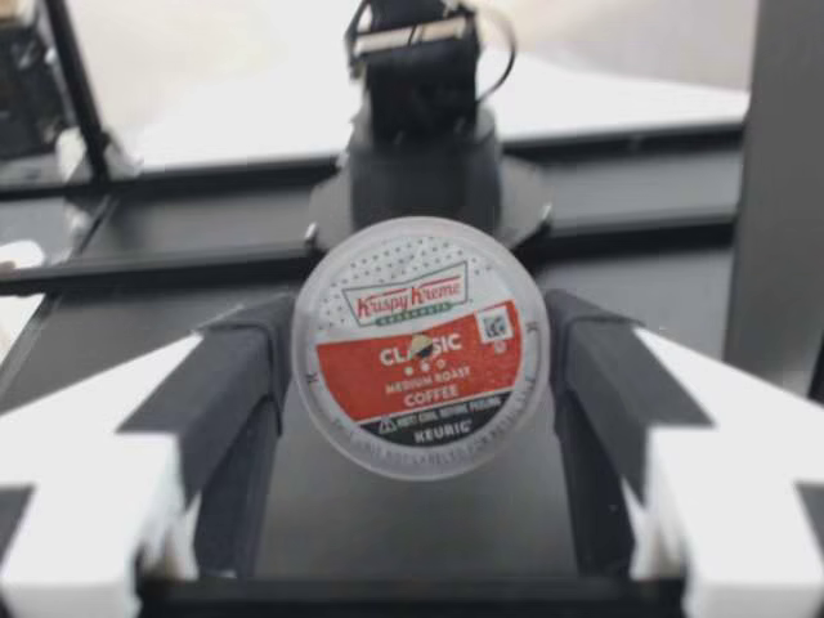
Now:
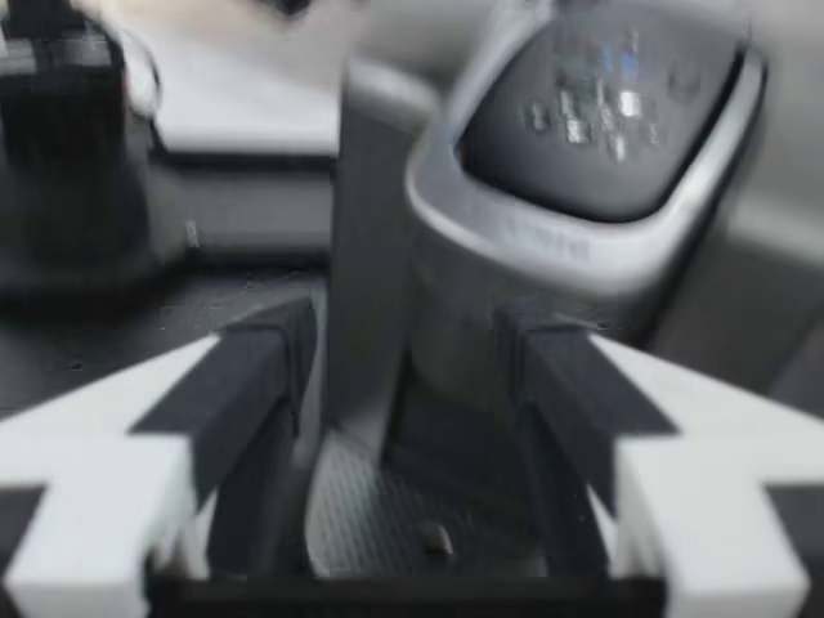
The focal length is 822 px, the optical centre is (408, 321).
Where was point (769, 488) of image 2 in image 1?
on the gripper
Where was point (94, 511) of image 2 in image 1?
on the gripper
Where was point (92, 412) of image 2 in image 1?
on the gripper
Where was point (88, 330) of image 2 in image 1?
hidden
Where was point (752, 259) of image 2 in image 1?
out of view
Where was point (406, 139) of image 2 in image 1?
out of view
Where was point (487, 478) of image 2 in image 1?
out of view
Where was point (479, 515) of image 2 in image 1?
out of view
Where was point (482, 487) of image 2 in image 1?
out of view
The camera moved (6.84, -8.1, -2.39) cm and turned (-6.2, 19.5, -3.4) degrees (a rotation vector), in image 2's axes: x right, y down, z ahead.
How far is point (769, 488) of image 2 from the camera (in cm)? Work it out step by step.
Match in image 1: it moves with the camera, so can't triangulate
Depth: about 6.3 cm
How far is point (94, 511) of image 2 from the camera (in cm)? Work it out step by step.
Match in image 1: it moves with the camera, so can't triangulate
Depth: about 6.1 cm
